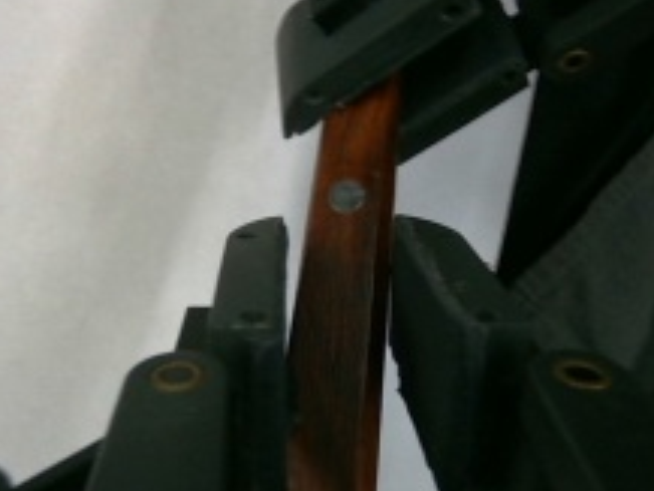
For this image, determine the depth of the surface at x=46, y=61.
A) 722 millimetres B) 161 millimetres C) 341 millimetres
B) 161 millimetres
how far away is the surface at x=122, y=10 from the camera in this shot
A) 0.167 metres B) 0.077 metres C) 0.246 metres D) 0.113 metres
A) 0.167 metres
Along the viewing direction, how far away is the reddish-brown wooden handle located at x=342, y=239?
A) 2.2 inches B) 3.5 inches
B) 3.5 inches
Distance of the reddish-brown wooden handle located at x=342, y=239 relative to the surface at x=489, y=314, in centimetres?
2.5 centimetres
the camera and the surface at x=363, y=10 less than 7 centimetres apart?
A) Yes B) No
B) No
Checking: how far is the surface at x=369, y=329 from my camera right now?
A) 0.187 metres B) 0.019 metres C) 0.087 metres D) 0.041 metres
C) 0.087 metres
